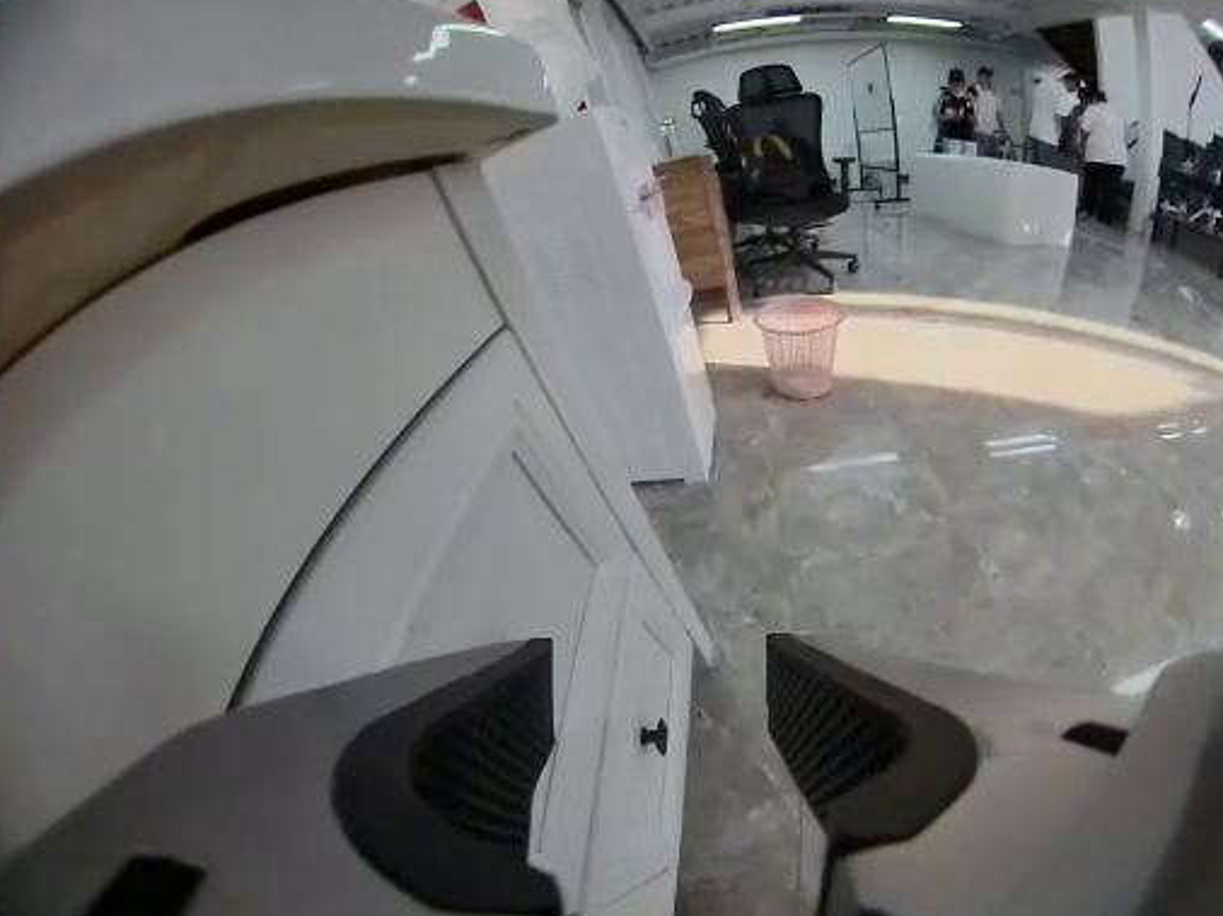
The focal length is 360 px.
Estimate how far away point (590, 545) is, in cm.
27.5
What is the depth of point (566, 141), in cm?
45.6
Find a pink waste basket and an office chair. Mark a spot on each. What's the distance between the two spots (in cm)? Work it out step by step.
Pink waste basket: pixel (801, 344), depth ≈ 98.0 cm
Office chair: pixel (781, 151), depth ≈ 151.9 cm
Gap across the image ≈ 133.7 cm
Depth gap = 151.9 - 98.0 = 53.9 cm
Total distance = √(gap across the image² + depth gap²) = √(133.7² + 53.9²) = 144.2 cm
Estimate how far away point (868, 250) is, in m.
2.08
